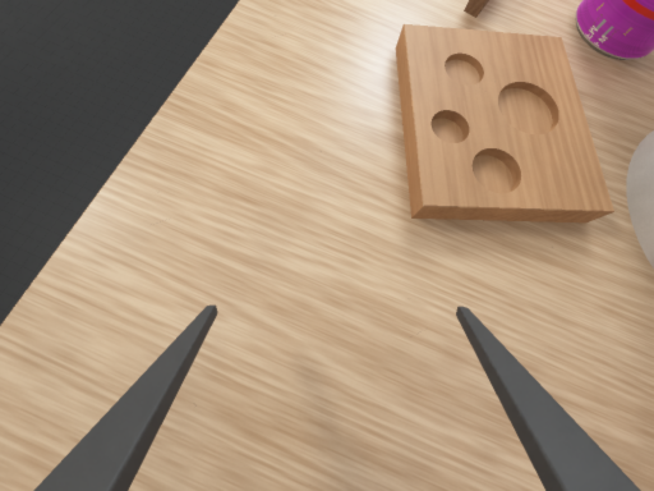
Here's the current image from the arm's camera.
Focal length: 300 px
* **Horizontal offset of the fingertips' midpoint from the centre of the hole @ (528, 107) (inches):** 7.1
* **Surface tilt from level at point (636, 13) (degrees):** 90
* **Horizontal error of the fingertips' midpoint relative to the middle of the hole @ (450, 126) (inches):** 5.2
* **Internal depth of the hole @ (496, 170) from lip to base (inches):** 0.3
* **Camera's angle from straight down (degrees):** 17
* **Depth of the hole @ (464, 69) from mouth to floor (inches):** 0.2
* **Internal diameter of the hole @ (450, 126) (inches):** 0.9
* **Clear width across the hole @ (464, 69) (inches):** 1.0
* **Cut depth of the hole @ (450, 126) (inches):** 0.3
